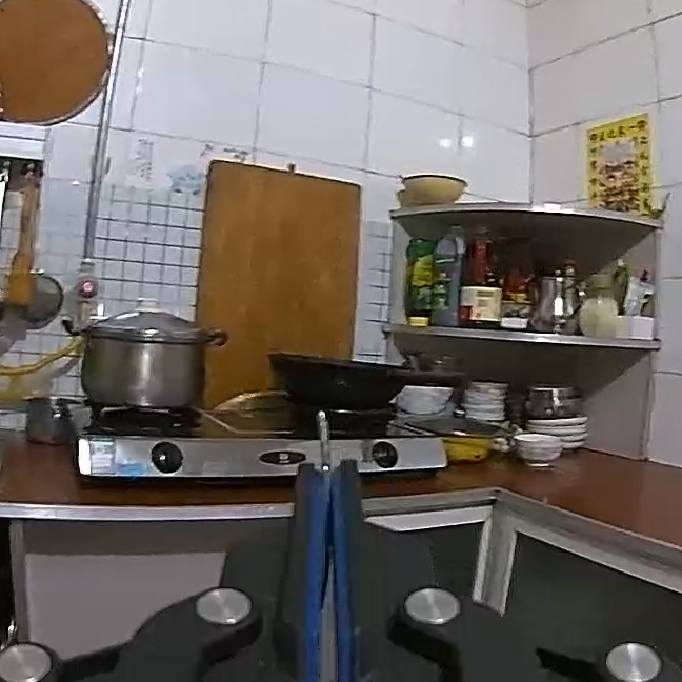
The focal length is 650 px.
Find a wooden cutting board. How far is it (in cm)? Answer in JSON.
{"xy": [281, 234], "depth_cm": 164.8}
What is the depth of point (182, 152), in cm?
155.5
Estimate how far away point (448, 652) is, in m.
0.070
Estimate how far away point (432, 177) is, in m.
1.720
